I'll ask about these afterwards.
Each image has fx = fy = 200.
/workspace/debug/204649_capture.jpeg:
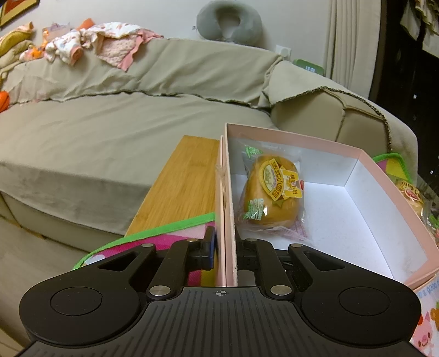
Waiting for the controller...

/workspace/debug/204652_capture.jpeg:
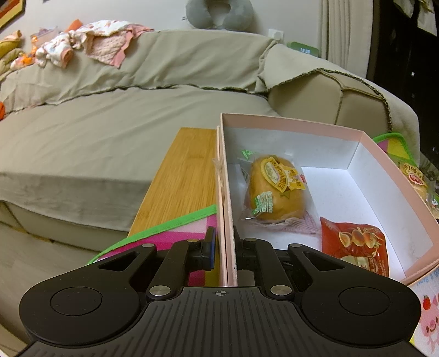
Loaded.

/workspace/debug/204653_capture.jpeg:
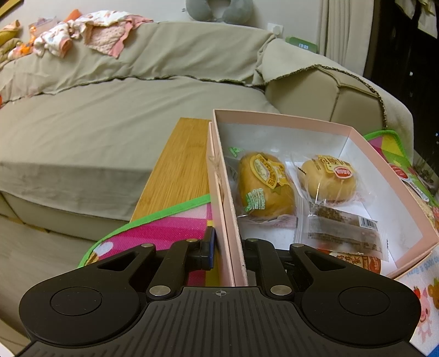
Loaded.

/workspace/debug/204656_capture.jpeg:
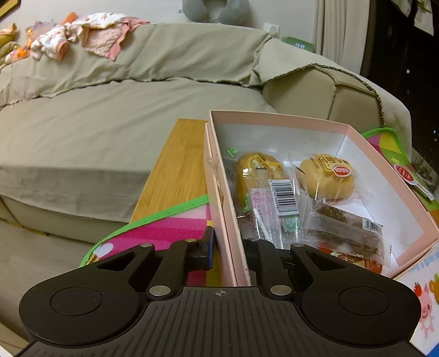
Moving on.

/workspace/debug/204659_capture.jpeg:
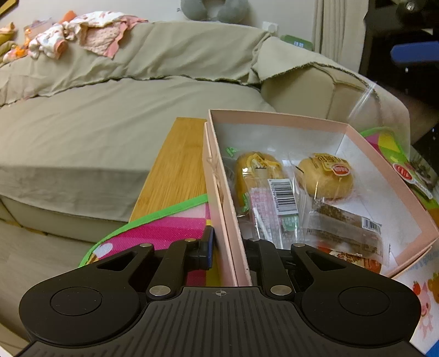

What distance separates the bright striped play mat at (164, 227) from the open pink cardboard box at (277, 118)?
The segment joining the bright striped play mat at (164, 227) and the open pink cardboard box at (277, 118) has a length of 15.6 cm.
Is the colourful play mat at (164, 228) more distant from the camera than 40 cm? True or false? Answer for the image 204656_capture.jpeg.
False
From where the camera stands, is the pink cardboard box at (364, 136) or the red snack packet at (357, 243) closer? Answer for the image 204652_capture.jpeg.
Of the pink cardboard box at (364, 136) and the red snack packet at (357, 243), nearest the camera position is the red snack packet.
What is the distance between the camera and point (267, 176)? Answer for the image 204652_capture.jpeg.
Point (267, 176) lies at roughly 17.6 cm from the camera.
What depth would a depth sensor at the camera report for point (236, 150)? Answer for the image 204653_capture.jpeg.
The distance from the camera to point (236, 150) is 21.7 cm.
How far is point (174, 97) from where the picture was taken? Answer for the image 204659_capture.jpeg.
Point (174, 97) sits 58.3 cm from the camera.
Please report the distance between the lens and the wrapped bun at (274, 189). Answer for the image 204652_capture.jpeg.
Along the camera's viewing axis, the wrapped bun at (274, 189) is 16.7 cm out.
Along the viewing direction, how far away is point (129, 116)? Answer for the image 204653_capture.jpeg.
As far as I can tell, point (129, 116) is 48.2 cm from the camera.
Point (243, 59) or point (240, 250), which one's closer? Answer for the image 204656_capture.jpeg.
Of point (240, 250) and point (243, 59), nearest the camera position is point (240, 250).
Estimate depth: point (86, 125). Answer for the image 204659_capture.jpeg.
The image puts point (86, 125) at a depth of 45.0 cm.
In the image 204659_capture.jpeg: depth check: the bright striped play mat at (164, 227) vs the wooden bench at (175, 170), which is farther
Of the bright striped play mat at (164, 227) and the wooden bench at (175, 170), the more distant from the viewpoint is the wooden bench.
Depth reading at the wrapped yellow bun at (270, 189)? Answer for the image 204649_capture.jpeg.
The distance from the camera to the wrapped yellow bun at (270, 189) is 17.0 cm.
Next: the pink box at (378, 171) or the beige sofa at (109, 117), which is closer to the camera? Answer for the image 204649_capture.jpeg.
From the camera's viewpoint, the closer of the pink box at (378, 171) and the beige sofa at (109, 117) is the pink box.
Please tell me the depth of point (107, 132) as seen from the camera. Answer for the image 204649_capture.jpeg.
Point (107, 132) sits 48.1 cm from the camera.
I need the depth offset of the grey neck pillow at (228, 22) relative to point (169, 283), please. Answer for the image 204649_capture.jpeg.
From the camera, the grey neck pillow at (228, 22) is more distant than point (169, 283) by 73.6 cm.
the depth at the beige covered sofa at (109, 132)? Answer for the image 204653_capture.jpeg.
The camera is separated from the beige covered sofa at (109, 132) by 43.5 cm.
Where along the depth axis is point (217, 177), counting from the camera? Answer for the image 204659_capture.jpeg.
The depth of point (217, 177) is 14.5 cm.
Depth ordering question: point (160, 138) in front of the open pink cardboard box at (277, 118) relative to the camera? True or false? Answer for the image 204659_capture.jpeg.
False
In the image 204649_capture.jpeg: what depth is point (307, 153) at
Point (307, 153) is at a depth of 22.1 cm.
